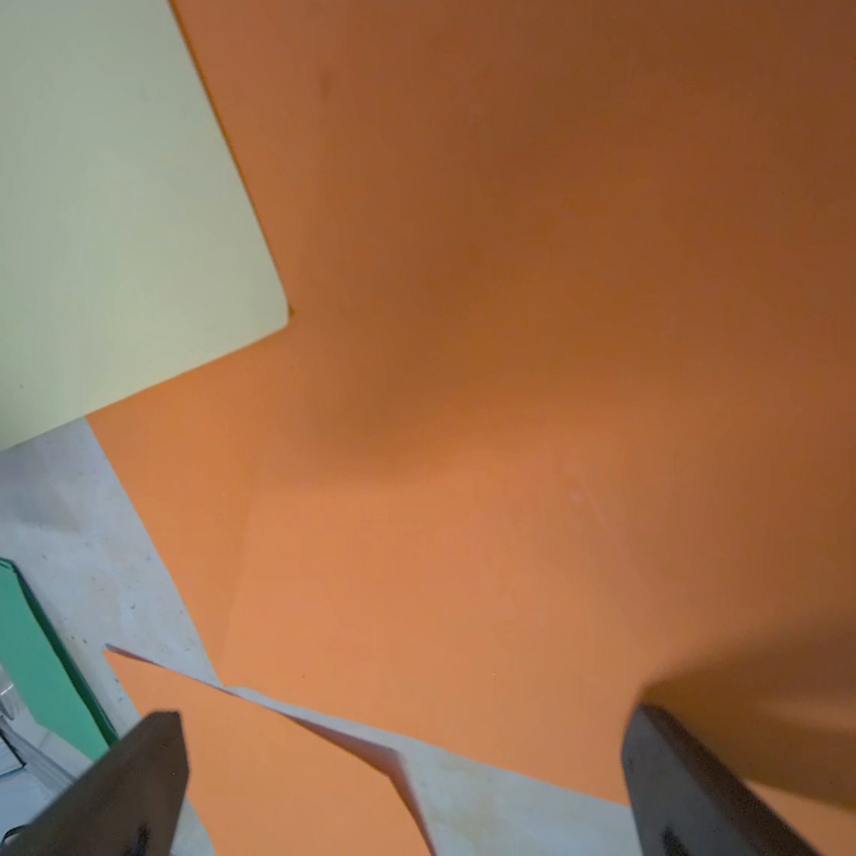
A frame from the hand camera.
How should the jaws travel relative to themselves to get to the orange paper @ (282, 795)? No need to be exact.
2 inches to the left, then 5 inches down, then 2 inches forward.
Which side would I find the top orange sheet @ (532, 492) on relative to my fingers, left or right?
Right.
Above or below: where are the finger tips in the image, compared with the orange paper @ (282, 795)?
Above.
